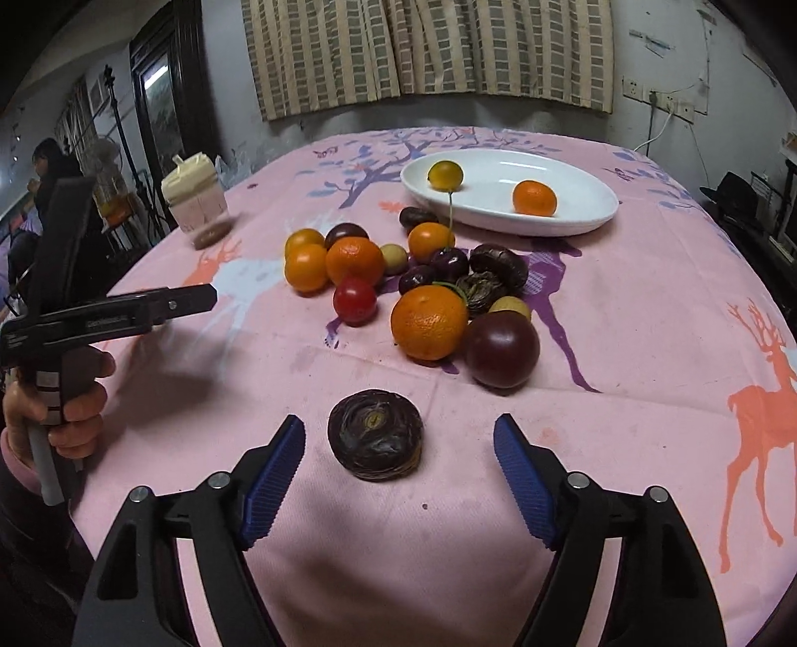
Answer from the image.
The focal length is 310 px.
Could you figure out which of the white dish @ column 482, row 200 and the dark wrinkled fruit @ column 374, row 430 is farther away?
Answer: The white dish is deeper.
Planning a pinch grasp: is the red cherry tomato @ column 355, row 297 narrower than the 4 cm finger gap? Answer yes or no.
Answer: yes
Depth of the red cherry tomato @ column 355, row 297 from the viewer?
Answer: The depth is 19.5 cm.
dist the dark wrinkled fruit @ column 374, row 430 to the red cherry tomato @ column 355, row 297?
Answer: About 9.5 cm.
